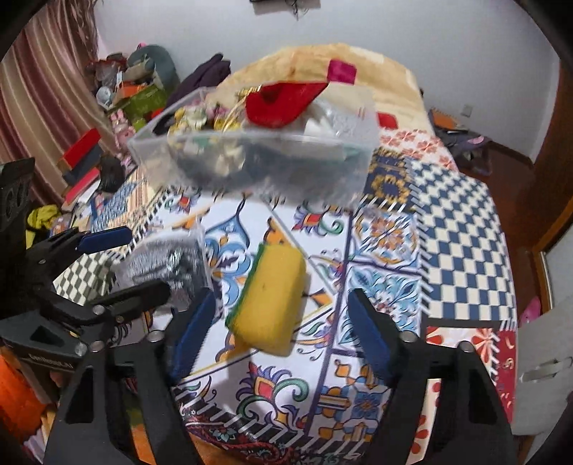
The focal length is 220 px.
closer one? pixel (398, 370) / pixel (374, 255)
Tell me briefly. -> Pixel (398, 370) is nearer the lens.
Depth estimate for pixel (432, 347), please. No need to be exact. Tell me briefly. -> Pixel (432, 347) sits about 6 centimetres away.
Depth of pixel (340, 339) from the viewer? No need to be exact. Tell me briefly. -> Approximately 13 centimetres.
